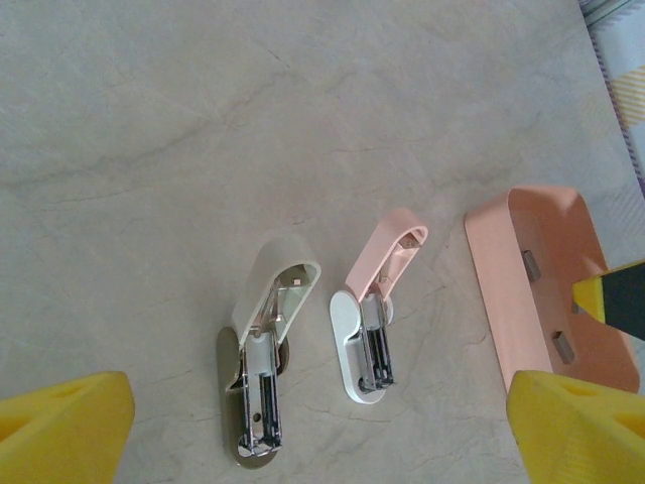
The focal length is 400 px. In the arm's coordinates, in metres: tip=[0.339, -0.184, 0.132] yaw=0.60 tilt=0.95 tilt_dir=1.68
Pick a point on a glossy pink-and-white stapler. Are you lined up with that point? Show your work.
Glossy pink-and-white stapler: at (361, 340)
Where the gripper would land if lowered vertically: (185, 390)
Error right in the picture ≈ 0.089 m
Error up in the picture ≈ 0.025 m
Picture right, in the arm's axes = (cos(yaw), sin(yaw)) = (cos(0.60), sin(0.60)) = (0.825, 0.565)
Picture up, in the arm's axes = (-sin(yaw), cos(yaw)) = (-0.565, 0.825)
Move = error right · picture right + error up · picture up = 0.089 · (0.825, 0.565) + 0.025 · (-0.565, 0.825) = (0.059, 0.071) m
Goal = tip + move = (0.339, -0.184) + (0.059, 0.071) = (0.398, -0.113) m
Distance to move = √(0.059² + 0.071²) = 0.092 m
Lined up (within 0.02 m)? 0.092 ≥ 0.02, so no
